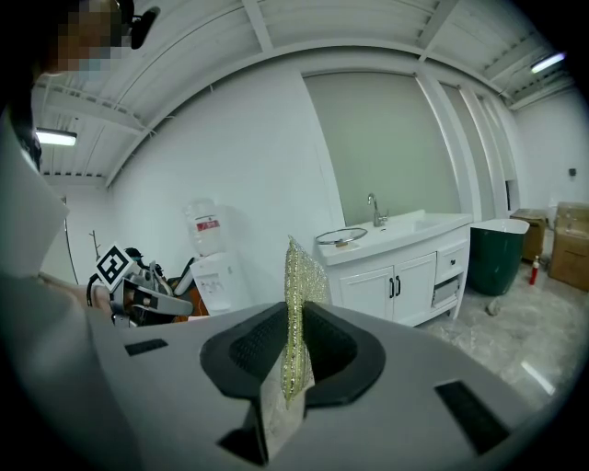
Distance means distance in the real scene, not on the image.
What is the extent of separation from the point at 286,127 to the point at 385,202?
1.108 metres

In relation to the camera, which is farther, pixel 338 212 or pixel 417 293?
pixel 338 212

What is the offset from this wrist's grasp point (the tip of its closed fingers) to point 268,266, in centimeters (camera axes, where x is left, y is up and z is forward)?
(24.4, -23.2, 111.0)

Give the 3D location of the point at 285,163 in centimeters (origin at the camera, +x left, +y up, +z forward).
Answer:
(8.6, 58.3, 105.8)

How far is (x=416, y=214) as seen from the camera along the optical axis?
101.2 centimetres

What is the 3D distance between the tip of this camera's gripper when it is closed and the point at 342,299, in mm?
685

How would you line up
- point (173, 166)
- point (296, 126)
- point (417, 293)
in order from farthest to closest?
1. point (173, 166)
2. point (296, 126)
3. point (417, 293)

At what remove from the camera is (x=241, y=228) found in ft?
3.900

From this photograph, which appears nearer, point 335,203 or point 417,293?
point 417,293

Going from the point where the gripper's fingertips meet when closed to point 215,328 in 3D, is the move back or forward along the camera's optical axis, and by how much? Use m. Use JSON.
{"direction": "back", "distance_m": 0.043}

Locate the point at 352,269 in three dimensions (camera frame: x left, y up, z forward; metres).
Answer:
(-0.276, -0.168, 0.640)

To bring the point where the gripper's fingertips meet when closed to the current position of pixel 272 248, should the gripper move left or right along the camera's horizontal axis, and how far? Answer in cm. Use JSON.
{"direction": "left", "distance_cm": 19.5}

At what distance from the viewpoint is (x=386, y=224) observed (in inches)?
39.64

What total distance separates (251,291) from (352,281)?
1007 millimetres

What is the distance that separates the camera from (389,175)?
1.109 meters

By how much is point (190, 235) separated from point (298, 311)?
119.0 centimetres

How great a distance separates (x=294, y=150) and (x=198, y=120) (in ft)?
3.936

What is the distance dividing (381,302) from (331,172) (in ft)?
3.165

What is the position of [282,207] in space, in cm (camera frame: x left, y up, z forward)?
(11.6, 22.3, 112.0)

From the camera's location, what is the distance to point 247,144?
3.491ft

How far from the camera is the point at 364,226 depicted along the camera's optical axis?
3.473ft

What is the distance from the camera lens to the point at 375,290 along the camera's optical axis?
649 millimetres

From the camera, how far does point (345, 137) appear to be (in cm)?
109.6

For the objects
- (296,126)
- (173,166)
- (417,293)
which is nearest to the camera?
(417,293)

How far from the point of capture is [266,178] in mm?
1095

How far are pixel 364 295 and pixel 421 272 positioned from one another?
362mm
